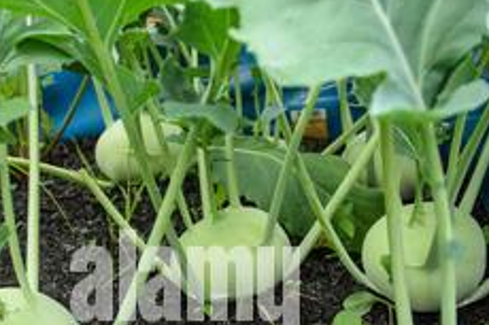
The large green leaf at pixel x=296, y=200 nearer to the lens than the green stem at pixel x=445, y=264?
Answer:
no
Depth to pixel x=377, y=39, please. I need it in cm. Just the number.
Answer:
54.3
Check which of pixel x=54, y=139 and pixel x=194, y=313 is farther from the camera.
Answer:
pixel x=54, y=139
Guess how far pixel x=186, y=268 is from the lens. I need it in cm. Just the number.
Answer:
70.9
